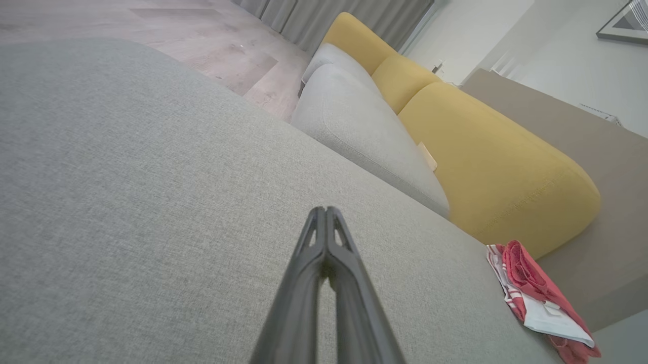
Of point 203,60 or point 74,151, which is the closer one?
point 74,151

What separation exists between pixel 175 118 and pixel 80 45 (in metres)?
0.163

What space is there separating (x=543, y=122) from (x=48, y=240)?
5.017 feet

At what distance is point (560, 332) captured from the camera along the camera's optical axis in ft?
1.250

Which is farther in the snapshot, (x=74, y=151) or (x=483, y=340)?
(x=483, y=340)

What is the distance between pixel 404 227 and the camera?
0.385 metres

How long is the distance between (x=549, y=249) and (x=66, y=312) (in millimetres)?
1123

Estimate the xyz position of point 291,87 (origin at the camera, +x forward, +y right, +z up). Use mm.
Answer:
(1875, -241, 800)

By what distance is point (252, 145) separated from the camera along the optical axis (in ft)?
1.010

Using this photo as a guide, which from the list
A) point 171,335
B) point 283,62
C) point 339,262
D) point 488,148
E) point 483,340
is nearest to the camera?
point 339,262

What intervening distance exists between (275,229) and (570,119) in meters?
1.343

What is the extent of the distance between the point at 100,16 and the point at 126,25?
99mm

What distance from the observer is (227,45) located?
66.73 inches

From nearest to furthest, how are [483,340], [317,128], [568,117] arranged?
[483,340] < [317,128] < [568,117]

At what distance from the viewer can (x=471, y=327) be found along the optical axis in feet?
0.997

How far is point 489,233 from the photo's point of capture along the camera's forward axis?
77.4 centimetres

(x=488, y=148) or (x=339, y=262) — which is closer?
(x=339, y=262)

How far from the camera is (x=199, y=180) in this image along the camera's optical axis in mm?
222

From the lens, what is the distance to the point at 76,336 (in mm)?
117

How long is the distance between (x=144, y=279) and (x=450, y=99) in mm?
1457

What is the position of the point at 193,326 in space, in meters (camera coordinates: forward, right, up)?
(0.149, -0.080, -0.082)

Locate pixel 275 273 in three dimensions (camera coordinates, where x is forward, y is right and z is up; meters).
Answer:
(0.202, -0.039, -0.067)

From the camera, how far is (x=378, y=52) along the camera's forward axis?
8.392 feet
